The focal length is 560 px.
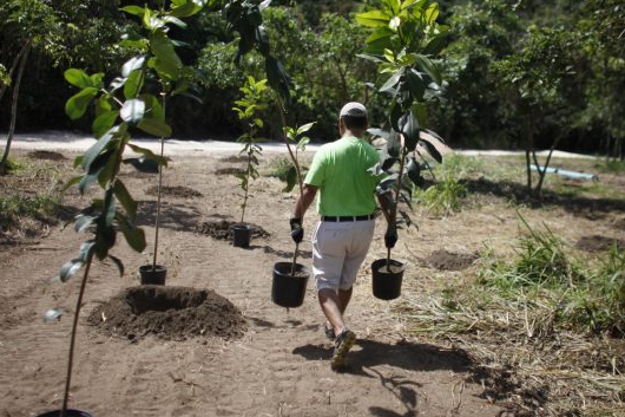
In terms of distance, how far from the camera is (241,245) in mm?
6416

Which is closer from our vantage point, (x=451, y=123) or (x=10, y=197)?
(x=10, y=197)

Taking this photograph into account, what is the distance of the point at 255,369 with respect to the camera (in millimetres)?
3603

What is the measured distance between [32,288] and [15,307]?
15.0 inches

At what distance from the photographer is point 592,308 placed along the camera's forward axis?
4353 millimetres

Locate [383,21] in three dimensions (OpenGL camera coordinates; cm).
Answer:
(48, 124, -361)

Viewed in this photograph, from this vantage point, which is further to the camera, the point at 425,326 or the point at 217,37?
the point at 217,37

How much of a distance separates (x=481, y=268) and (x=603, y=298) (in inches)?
57.2

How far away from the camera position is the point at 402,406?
3279mm

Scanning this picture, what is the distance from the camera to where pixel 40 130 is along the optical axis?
1683cm

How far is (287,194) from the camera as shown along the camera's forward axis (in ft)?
33.1

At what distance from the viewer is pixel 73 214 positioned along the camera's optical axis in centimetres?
665

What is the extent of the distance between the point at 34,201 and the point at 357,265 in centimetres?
436

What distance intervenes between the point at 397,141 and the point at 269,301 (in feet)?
6.48

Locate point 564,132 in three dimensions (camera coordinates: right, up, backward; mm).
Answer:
(5605, 1678, -11976)

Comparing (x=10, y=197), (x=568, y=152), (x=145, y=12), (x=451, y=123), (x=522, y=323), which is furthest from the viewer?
(x=568, y=152)

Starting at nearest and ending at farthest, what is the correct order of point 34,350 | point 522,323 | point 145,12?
point 145,12 < point 34,350 < point 522,323

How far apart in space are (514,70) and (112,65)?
6.75m

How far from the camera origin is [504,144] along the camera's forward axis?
2951cm

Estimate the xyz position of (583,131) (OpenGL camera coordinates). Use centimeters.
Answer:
(1611, 456, -3197)

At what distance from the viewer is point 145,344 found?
375cm

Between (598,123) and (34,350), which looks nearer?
(34,350)

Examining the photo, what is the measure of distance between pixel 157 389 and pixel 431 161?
1332cm
